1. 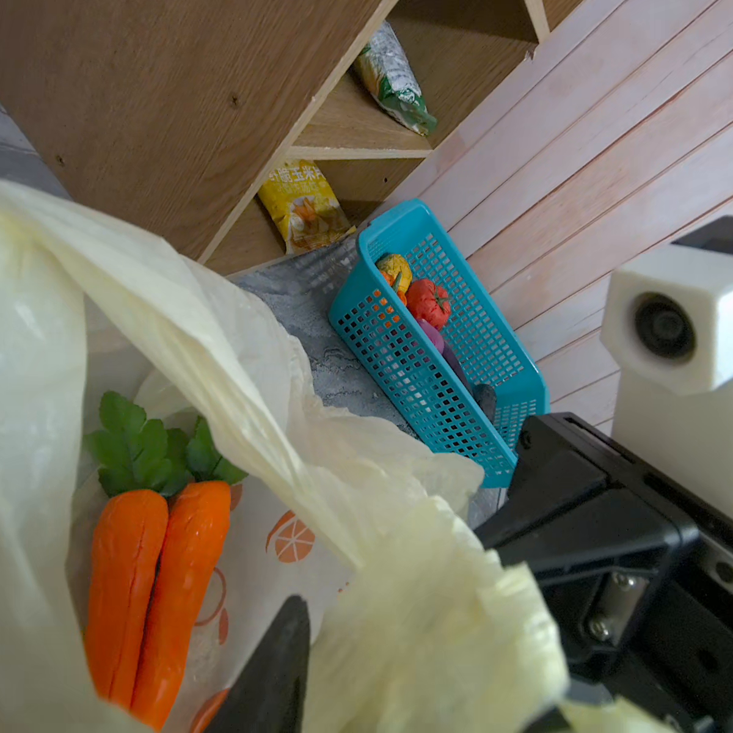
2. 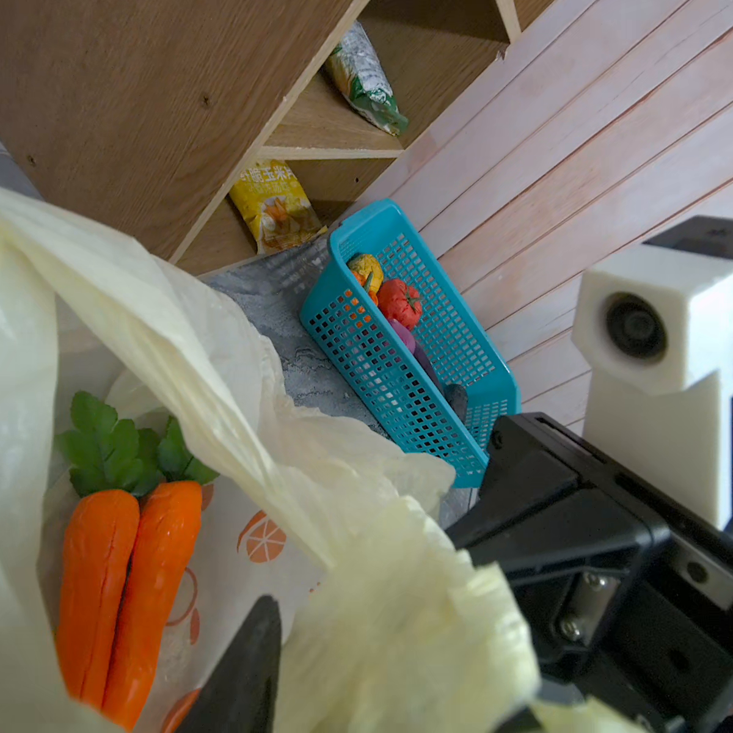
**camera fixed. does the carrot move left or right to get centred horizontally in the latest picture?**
right

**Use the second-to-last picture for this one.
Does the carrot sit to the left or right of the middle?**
left

